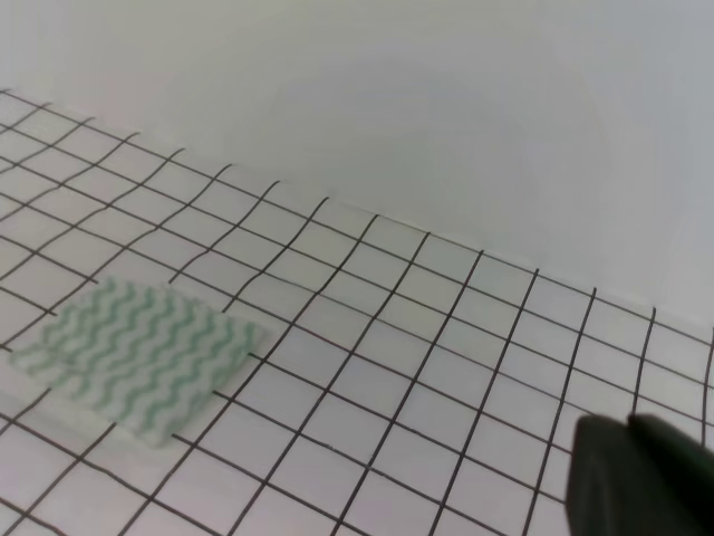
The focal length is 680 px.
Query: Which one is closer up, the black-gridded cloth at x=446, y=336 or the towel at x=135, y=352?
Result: towel
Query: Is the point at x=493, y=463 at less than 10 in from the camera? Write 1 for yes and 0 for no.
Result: 0
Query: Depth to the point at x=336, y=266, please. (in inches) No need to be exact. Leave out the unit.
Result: 21
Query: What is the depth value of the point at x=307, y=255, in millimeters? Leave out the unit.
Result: 526
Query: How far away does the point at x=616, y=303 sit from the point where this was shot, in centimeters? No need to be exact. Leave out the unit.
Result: 55
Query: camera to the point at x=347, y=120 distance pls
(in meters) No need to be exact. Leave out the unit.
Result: 0.56
